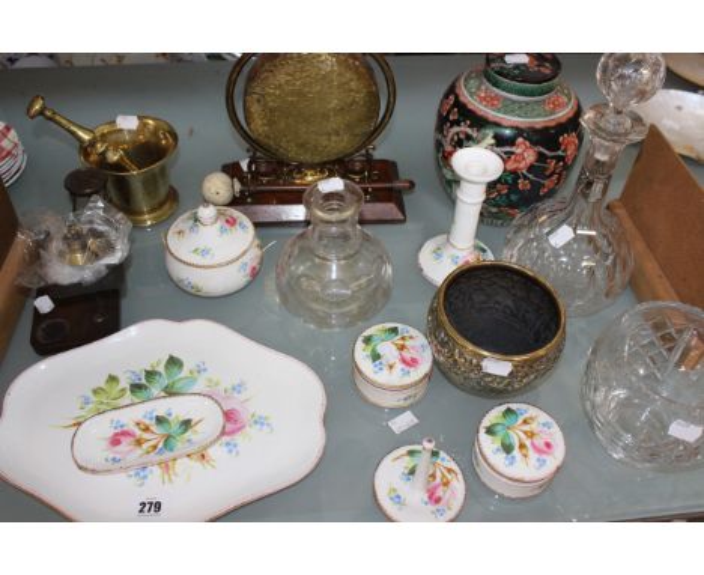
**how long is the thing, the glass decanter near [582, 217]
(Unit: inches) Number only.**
10.5

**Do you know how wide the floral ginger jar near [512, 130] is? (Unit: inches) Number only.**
6.6

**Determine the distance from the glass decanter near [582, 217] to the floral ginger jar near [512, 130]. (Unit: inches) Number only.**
4.5

